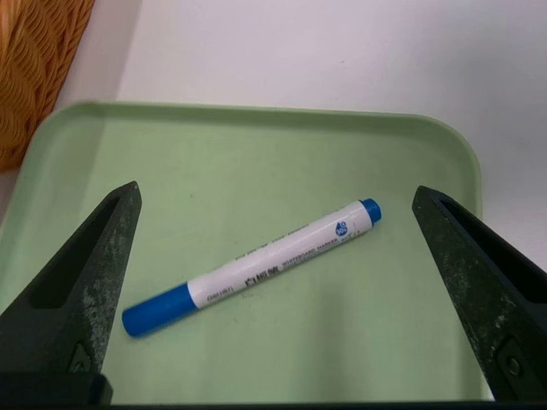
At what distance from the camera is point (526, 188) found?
202mm

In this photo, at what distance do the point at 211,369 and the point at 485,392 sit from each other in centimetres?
12.9

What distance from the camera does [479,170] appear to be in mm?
204

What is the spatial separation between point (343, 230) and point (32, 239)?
0.189 meters

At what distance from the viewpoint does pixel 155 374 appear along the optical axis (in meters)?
0.188

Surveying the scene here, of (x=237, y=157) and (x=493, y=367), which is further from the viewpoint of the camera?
(x=237, y=157)

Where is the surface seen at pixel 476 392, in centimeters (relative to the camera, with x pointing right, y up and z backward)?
(9.3, -8.6, -17.2)

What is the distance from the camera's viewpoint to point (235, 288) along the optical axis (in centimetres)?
18.7

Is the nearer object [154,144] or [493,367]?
[493,367]

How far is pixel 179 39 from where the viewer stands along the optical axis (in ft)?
0.857

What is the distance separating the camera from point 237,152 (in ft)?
0.737

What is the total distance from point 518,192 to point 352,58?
12.4 centimetres

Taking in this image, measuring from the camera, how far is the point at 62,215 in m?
0.223

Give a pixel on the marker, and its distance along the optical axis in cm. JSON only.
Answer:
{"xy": [252, 268], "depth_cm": 18.6}

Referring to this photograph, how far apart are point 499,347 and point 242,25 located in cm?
24.7

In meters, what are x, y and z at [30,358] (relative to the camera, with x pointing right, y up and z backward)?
(-0.043, -0.027, -0.062)

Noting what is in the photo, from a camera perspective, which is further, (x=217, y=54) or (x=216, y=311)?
(x=217, y=54)

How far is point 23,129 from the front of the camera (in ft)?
0.718
